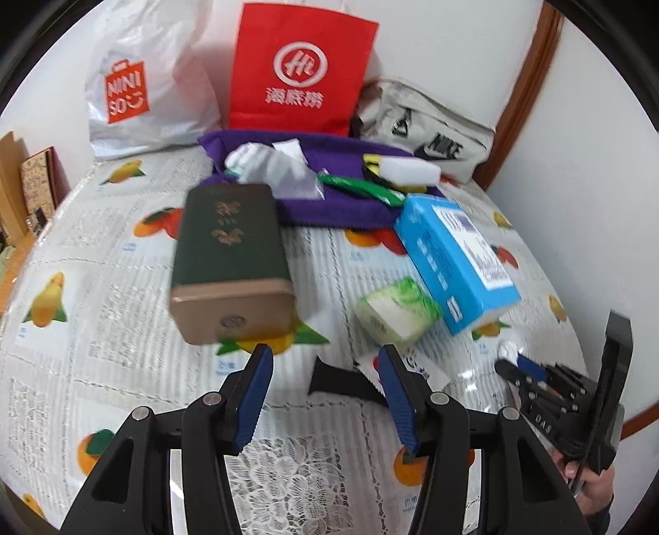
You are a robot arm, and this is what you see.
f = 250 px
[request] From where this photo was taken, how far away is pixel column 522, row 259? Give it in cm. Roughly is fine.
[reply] 38
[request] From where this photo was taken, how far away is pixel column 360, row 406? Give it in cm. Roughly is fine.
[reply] 17
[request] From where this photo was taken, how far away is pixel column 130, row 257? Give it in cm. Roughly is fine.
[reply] 20
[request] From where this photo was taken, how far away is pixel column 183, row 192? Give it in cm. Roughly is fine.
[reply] 27
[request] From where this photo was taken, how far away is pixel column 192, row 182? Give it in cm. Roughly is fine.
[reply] 28
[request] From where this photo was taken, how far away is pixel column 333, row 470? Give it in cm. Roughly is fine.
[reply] 14
